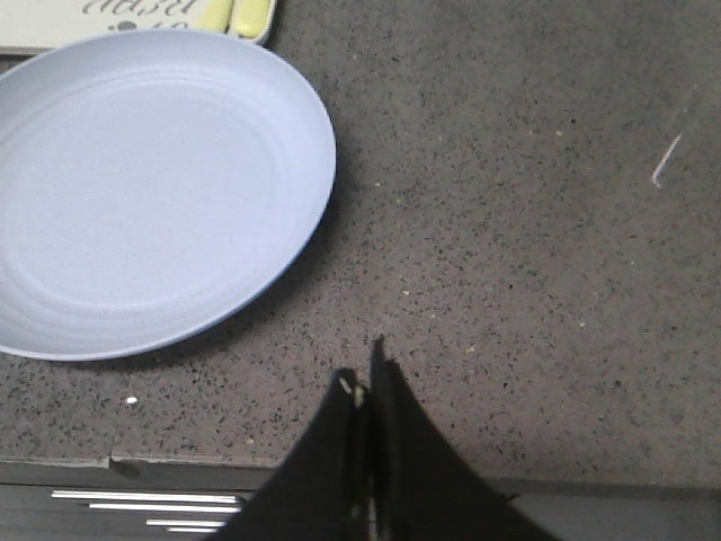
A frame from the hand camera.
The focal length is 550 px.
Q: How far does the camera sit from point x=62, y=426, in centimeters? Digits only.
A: 25.5
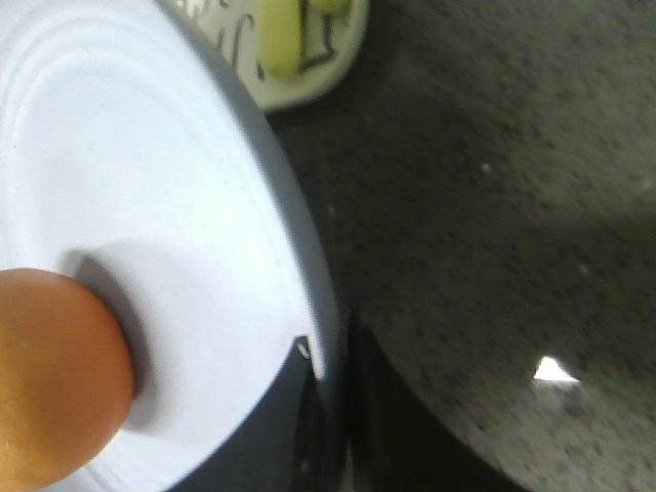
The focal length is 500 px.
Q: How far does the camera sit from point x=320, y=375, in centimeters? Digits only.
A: 9.2
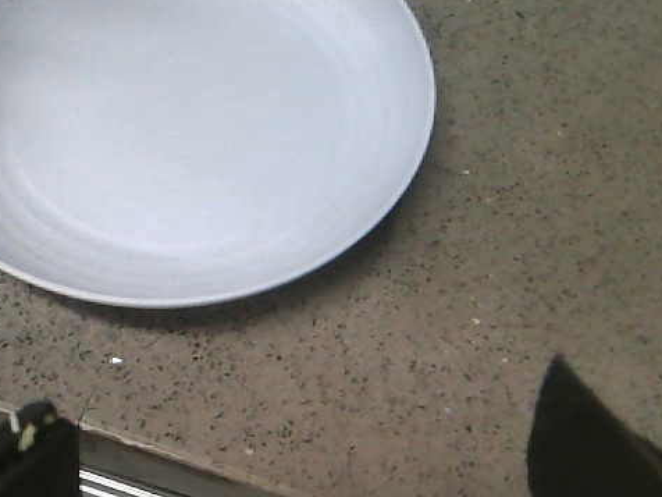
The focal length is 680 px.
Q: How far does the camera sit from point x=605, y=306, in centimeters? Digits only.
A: 29.0
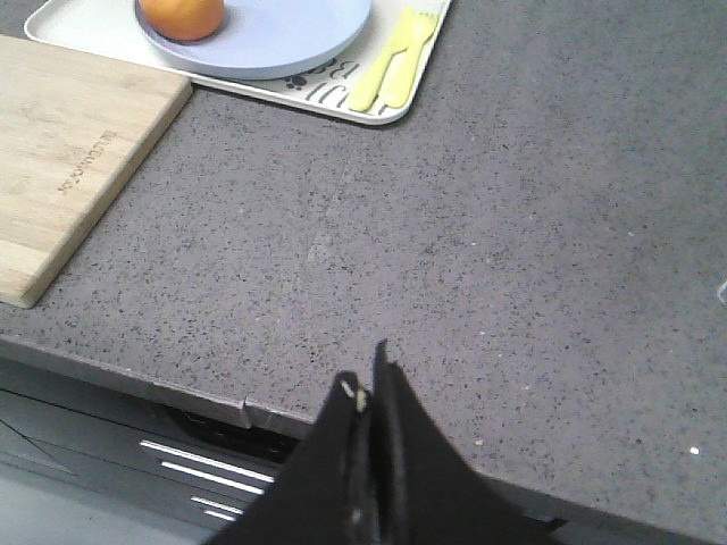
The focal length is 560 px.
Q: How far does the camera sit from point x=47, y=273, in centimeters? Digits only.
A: 38.1
